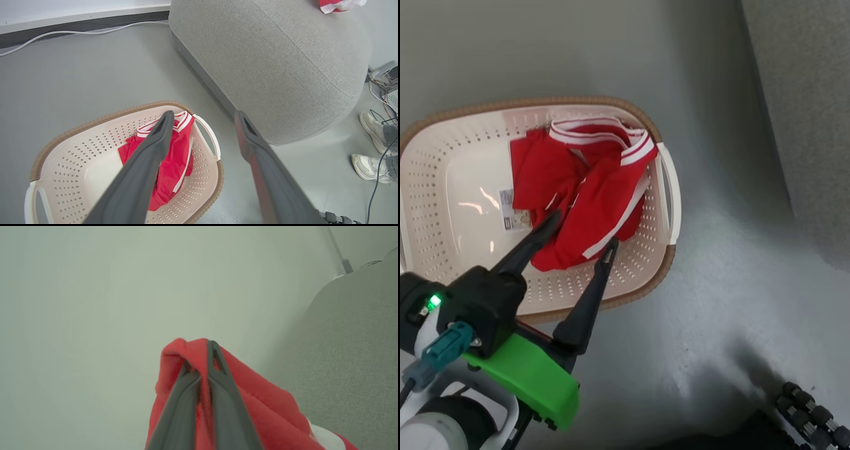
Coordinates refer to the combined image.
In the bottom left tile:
nearer of point (64, 257) and point (231, 313) - point (64, 257)
point (116, 373) depth estimate - 39.8 centimetres
nearest pick (point (0, 368), point (123, 232)) - point (0, 368)
depth of point (166, 294) - 43.3 centimetres
